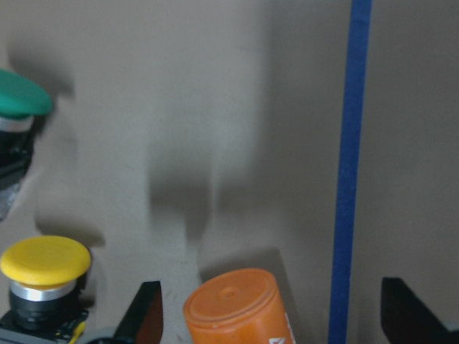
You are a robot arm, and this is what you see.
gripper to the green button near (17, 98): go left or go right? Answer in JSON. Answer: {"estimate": "left"}
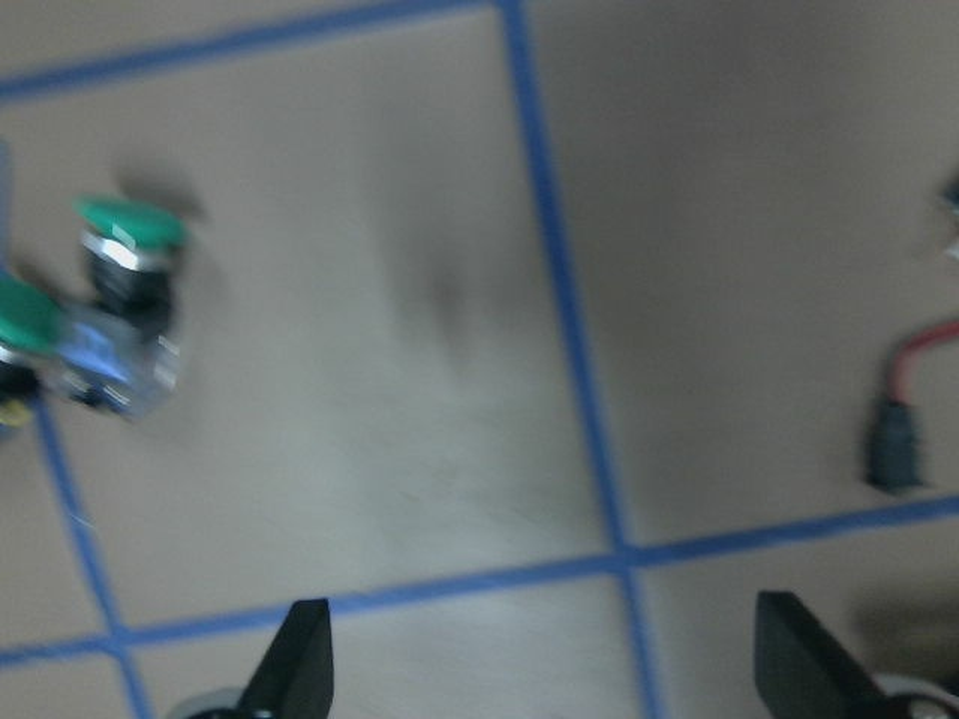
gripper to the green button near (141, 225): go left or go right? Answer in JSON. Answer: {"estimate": "left"}
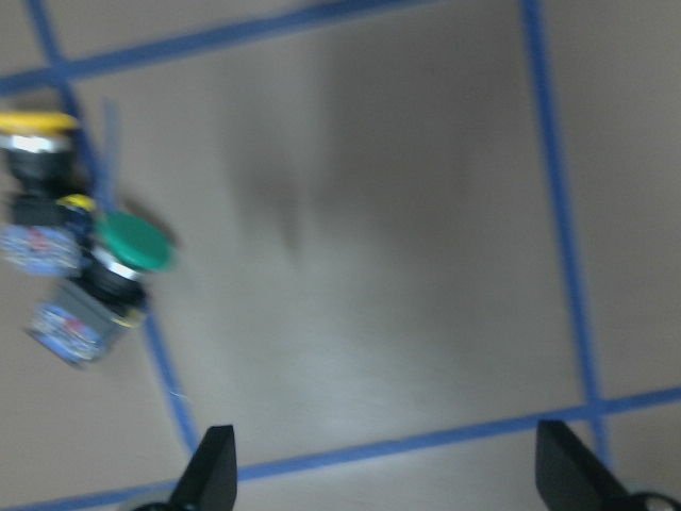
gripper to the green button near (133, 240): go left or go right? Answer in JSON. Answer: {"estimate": "left"}
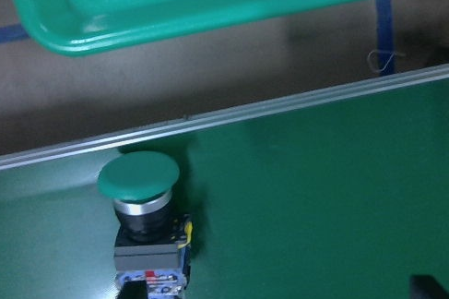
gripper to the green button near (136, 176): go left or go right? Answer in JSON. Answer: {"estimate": "left"}
